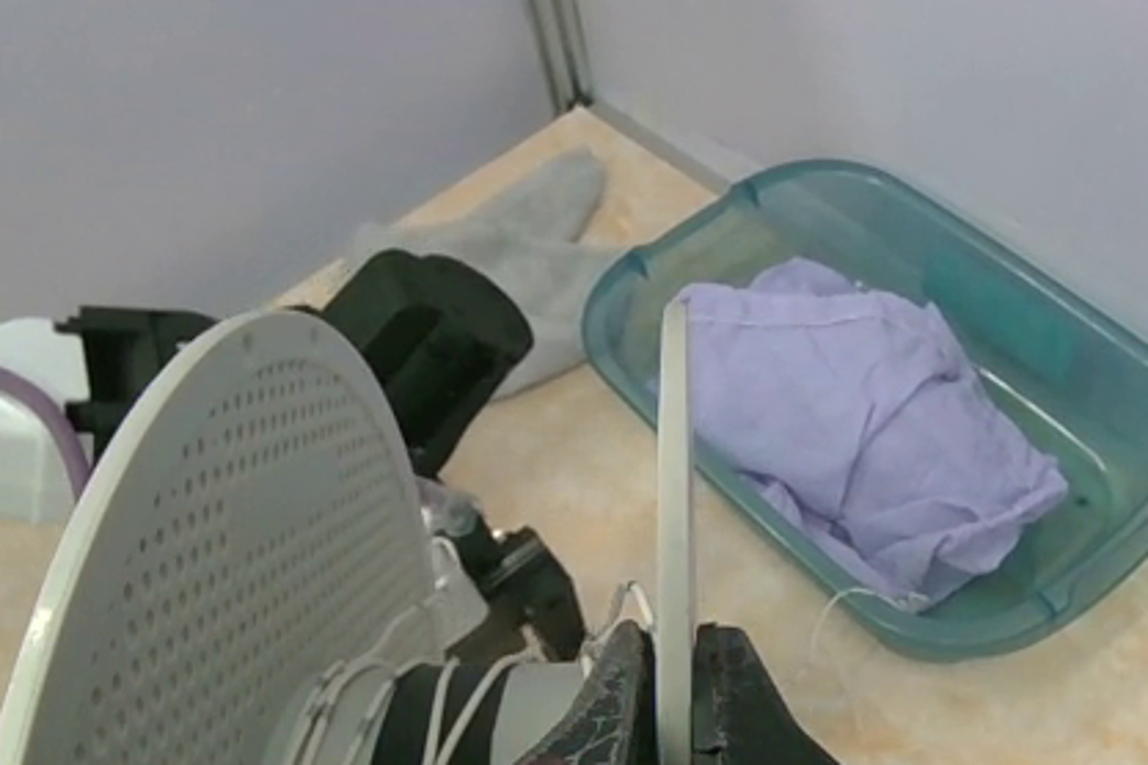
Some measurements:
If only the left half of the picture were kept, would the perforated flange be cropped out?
no

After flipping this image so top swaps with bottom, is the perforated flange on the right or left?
left

